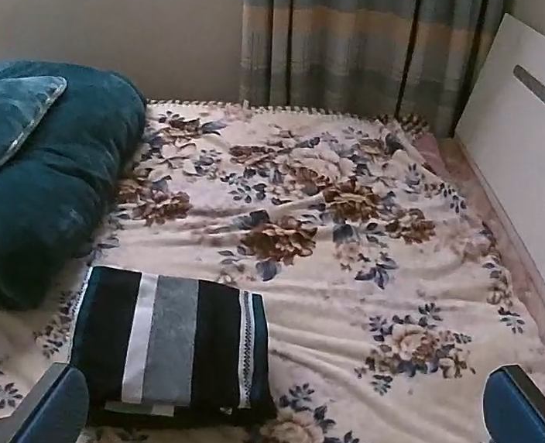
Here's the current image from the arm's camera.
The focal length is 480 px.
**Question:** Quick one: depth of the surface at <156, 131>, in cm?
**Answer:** Roughly 159.0 cm

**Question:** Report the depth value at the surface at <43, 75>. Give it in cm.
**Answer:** Roughly 135.7 cm

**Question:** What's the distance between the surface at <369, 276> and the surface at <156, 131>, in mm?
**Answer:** Roughly 911 mm

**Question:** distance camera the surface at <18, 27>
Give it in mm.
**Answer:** Roughly 1762 mm

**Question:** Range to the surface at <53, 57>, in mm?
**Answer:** Roughly 1860 mm

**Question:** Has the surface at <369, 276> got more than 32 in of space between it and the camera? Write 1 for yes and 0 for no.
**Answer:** 1

